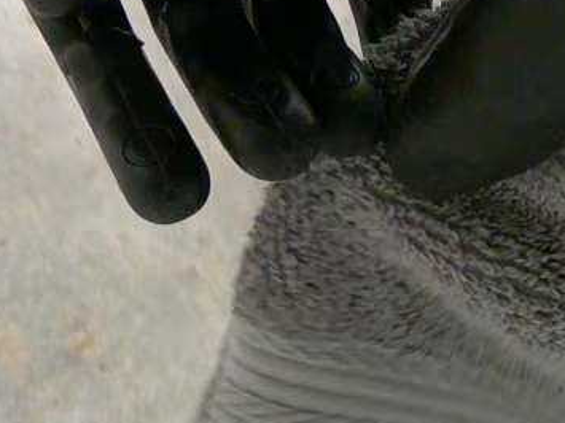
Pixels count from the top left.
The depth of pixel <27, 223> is 0.603 metres.
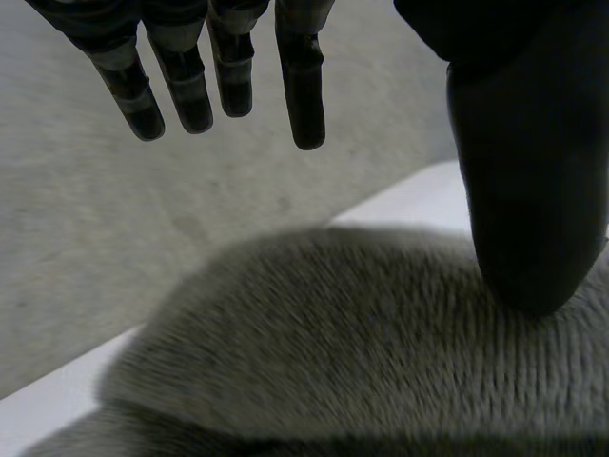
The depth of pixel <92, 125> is 0.516 metres.
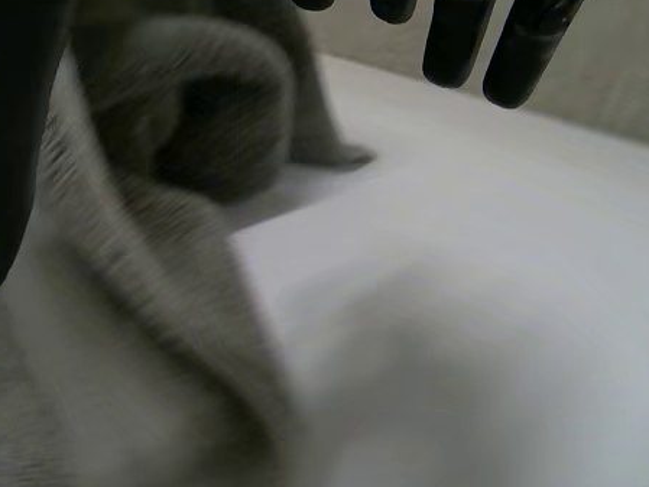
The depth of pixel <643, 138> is 0.594 metres.
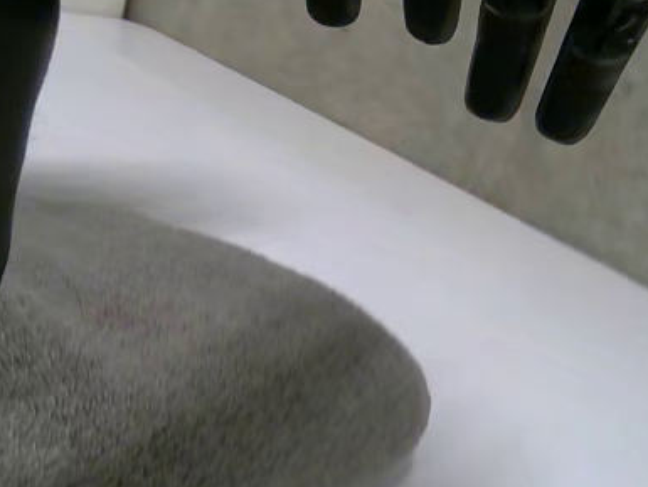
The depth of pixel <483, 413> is 0.359 metres.
